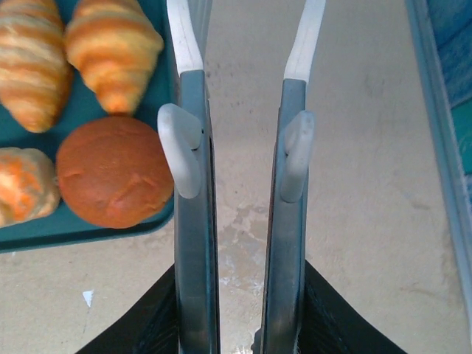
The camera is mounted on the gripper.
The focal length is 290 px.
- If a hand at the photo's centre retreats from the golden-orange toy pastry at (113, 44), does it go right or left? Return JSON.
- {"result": "right"}
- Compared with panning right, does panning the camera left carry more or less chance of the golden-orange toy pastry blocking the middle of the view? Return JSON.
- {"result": "more"}
